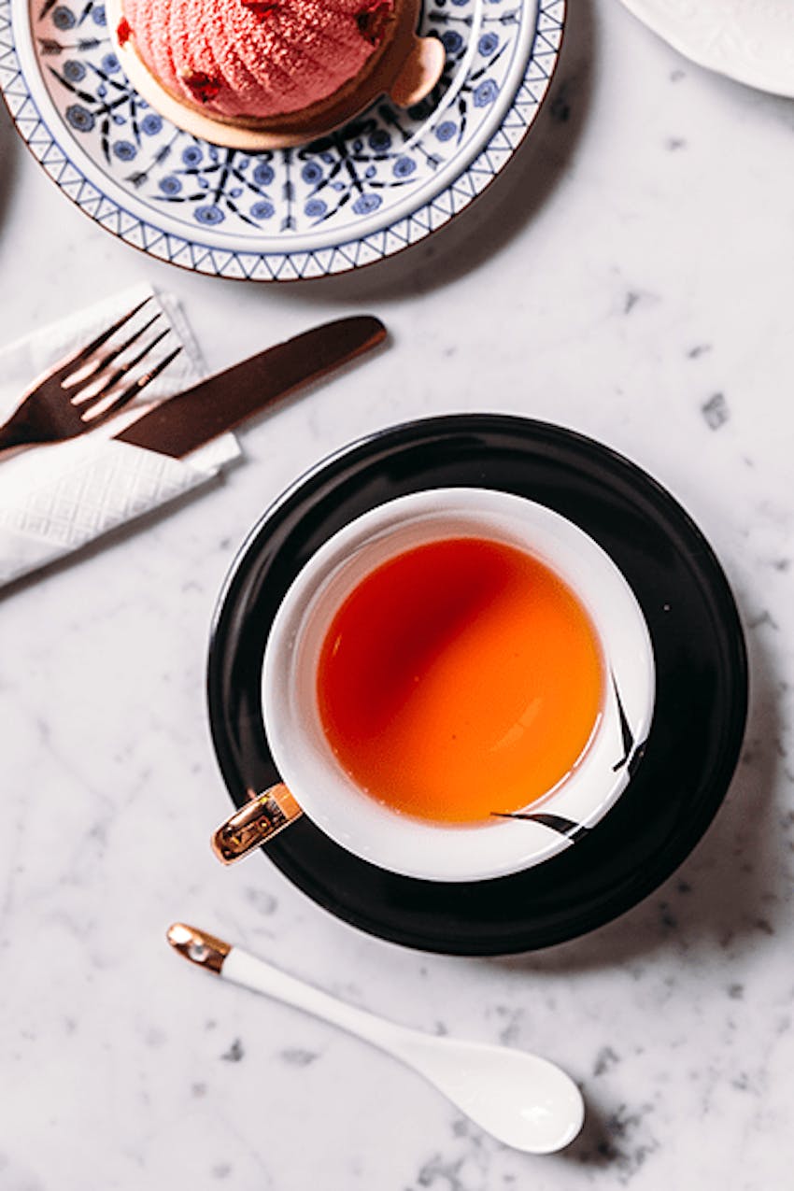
Query: Am I right that the black saucer is wider than 35 cm?
Result: No
Query: Any idea how wide the white teacup is (cm)? Leave out the unit.
Result: 10.2
Query: Report the longest visible dimension of the ceramic spoon. Give it in cm. Leave out the unit.
Result: 13.0
Query: Tell me the distance from the viewpoint to the copper knife. Give it in cm. Leave out the unit.
Result: 53.0
